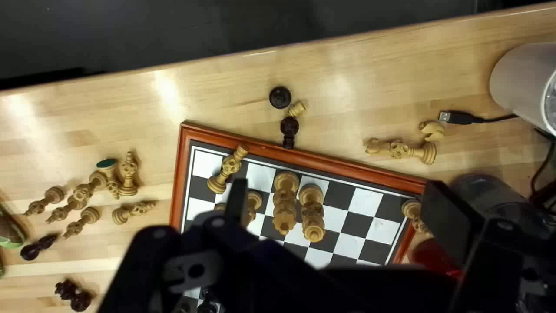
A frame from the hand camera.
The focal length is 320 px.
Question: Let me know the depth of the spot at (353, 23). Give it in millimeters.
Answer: The spot at (353, 23) is at a depth of 1210mm.

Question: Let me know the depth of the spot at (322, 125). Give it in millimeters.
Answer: The spot at (322, 125) is at a depth of 447mm.

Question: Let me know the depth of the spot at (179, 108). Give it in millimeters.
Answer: The spot at (179, 108) is at a depth of 455mm.

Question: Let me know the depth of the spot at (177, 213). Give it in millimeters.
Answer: The spot at (177, 213) is at a depth of 489mm.

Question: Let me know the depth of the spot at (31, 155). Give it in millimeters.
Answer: The spot at (31, 155) is at a depth of 503mm.

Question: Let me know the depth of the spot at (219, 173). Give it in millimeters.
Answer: The spot at (219, 173) is at a depth of 461mm.

